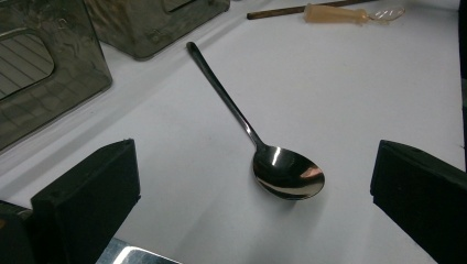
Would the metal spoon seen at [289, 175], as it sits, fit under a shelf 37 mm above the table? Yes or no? yes
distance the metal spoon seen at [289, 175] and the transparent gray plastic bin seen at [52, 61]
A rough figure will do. I get 159 mm.
